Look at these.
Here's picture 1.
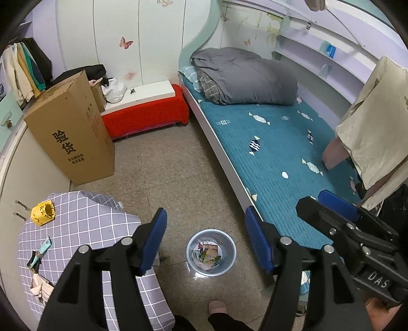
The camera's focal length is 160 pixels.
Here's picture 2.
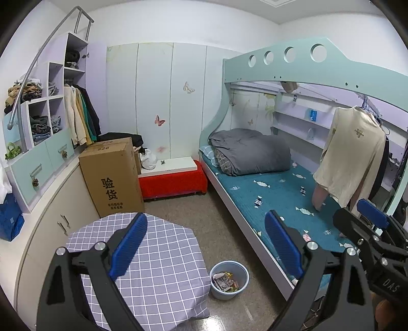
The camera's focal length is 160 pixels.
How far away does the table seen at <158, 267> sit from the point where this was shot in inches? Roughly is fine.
About 17 in
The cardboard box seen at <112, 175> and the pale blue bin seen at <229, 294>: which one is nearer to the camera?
The pale blue bin
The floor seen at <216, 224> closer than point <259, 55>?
No
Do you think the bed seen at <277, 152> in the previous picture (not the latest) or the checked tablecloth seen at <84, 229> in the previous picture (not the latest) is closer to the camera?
The checked tablecloth
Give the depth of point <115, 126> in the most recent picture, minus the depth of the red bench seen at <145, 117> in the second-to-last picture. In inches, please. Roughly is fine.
12 in
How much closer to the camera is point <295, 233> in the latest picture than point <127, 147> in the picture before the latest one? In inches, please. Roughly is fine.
50 in
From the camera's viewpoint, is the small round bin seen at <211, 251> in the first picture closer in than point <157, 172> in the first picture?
Yes
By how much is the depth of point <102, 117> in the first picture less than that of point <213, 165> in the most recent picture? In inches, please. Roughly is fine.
26 in
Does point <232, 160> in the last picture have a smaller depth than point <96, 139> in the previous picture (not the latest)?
No
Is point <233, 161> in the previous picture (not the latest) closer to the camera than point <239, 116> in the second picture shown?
Yes
